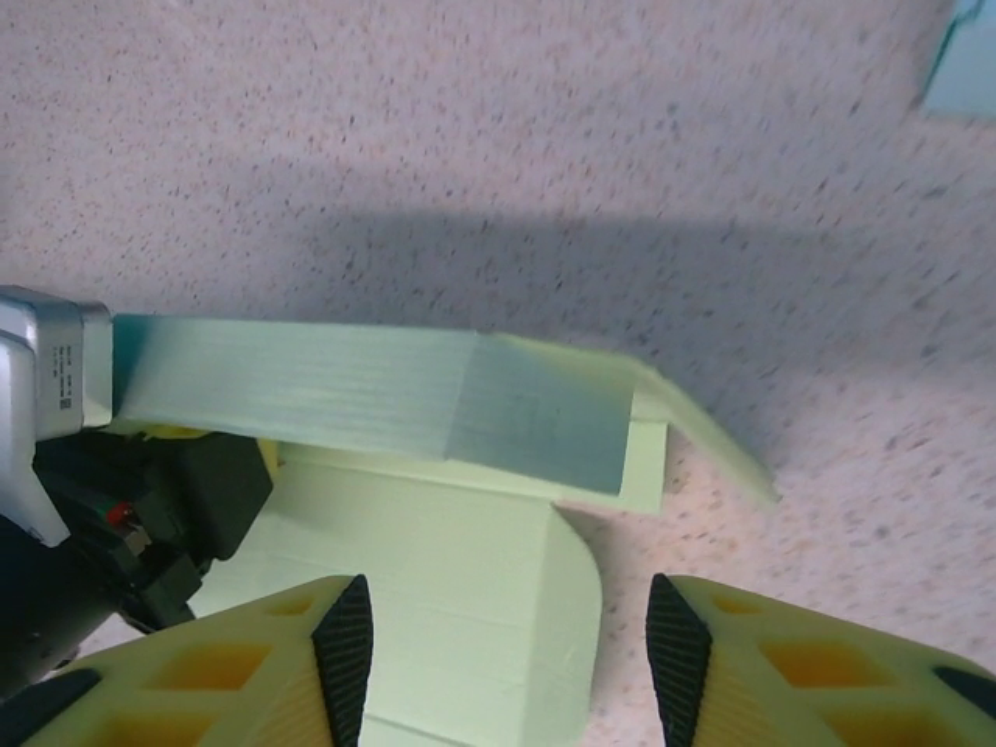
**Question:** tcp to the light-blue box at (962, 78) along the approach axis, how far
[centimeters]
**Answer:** 17.3 cm

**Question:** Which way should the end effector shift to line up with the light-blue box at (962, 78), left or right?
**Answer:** Right

